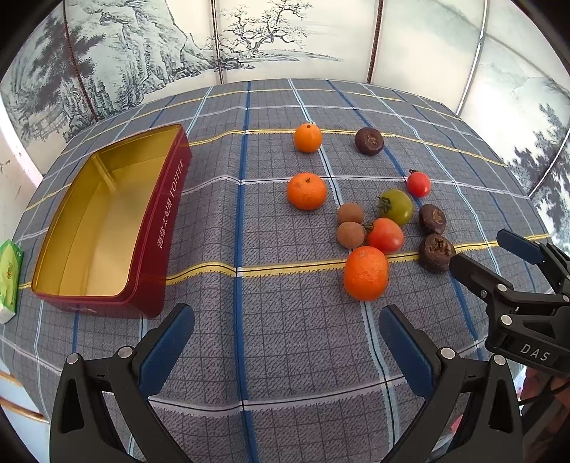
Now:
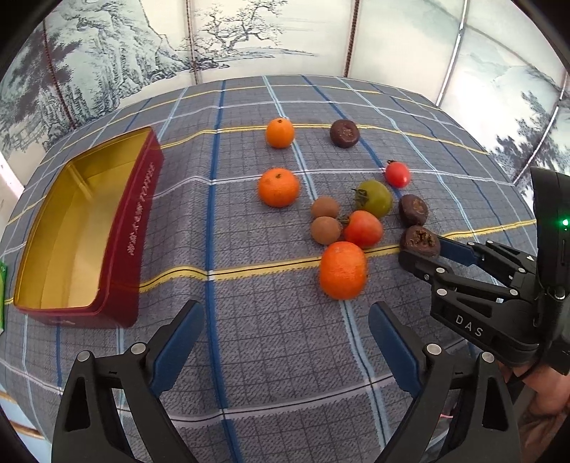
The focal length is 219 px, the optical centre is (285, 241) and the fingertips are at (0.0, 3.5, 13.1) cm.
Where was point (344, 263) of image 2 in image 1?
[369, 266]
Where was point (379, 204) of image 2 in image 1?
[401, 213]
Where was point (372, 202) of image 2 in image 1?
[394, 210]
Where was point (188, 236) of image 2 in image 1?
[218, 233]
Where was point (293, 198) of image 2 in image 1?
[321, 202]
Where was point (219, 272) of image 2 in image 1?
[248, 270]
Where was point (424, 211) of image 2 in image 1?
[442, 220]
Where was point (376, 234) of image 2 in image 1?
[397, 241]
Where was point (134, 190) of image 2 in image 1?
[165, 186]
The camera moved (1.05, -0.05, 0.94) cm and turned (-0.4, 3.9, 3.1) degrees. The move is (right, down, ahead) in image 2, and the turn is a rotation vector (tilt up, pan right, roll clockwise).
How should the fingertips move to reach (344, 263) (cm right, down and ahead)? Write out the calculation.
In image 1: (369, 266)
Lens distortion: small
With the camera's turn undone = (369, 266) rotated by (0.4, -3.9, -3.1) degrees = (353, 260)
Disparity in x = 353 - 344 = 9 px, too small to triangulate
Estimated depth ~ 13.8 cm
Right of the camera = (x - centre x) * depth / focal length = (344 - 285) * 13.8 / 219 = 3.7 cm
Down from the camera = (y - centre y) * depth / focal length = (263 - 241) * 13.8 / 219 = 1.4 cm
From the fingertips = (right, down, depth) - fingertips = (3.7, 1.4, 13.8) - (0.0, 3.5, 13.1) = (3.7, -2.1, 0.7) cm
Would closing now pinch that exact spot? no
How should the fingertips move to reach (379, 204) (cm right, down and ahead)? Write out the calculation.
In image 1: (401, 213)
Lens distortion: too large to triangulate
Estimated depth ~ 18.2 cm
Right of the camera ~ 8.4 cm
Down from the camera ~ -3.3 cm
From the fingertips = (right, down, depth) - fingertips = (8.4, -3.3, 18.2) - (0.0, 3.5, 13.1) = (8.4, -6.8, 5.1) cm
Would closing now pinch that exact spot? no
